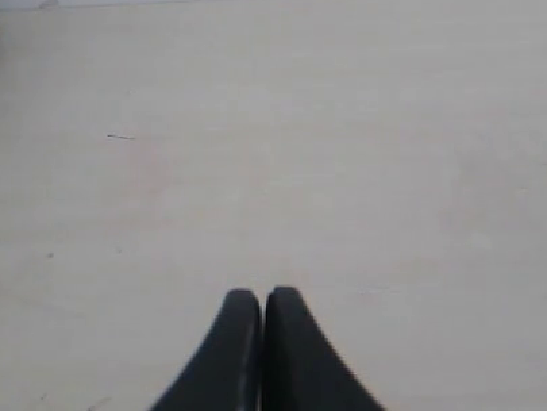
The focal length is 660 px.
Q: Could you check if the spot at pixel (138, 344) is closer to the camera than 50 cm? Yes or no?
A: Yes.
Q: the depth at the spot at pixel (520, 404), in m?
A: 0.298 m.
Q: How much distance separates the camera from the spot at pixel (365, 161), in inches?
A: 17.2 in.
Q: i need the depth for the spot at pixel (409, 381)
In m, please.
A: 0.309 m.
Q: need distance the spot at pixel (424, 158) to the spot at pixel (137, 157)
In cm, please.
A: 19.4 cm.
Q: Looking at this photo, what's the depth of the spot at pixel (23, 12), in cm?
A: 65.7 cm.
